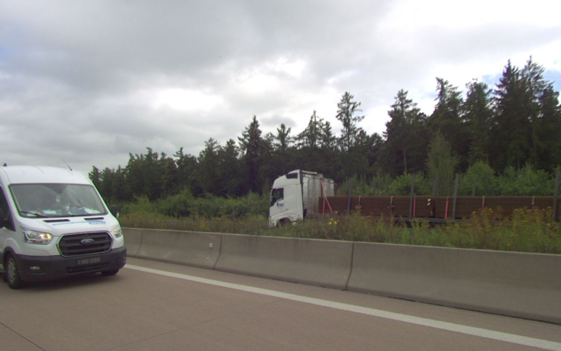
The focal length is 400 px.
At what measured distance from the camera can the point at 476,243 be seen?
6.51 metres

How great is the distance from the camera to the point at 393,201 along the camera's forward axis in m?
18.5

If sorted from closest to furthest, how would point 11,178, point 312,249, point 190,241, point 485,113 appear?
1. point 312,249
2. point 190,241
3. point 11,178
4. point 485,113

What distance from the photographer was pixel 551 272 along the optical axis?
16.7 feet

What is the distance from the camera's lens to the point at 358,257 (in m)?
6.92

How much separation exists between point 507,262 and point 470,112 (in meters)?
71.9

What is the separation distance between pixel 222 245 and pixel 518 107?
71035 millimetres

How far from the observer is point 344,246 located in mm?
7082

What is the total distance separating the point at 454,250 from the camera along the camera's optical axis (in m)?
5.90

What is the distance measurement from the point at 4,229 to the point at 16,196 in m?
2.46

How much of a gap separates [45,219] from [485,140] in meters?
69.7

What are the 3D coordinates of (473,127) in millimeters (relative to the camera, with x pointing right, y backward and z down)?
(32461, -68649, -7760)

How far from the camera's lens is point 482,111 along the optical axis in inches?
2690

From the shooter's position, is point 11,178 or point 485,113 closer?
point 11,178

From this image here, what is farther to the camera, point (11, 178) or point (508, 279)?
point (11, 178)

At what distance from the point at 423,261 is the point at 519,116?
7209cm

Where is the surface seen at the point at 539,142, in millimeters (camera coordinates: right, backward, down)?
(40381, -63583, -4904)

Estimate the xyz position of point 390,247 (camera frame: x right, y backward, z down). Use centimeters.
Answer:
(181, -655, 116)

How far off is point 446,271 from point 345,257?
1.72 meters

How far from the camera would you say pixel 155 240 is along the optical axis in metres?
10.9

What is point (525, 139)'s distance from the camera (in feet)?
212

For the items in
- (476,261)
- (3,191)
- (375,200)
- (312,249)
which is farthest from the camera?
(375,200)

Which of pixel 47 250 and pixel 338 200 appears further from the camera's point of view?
pixel 338 200
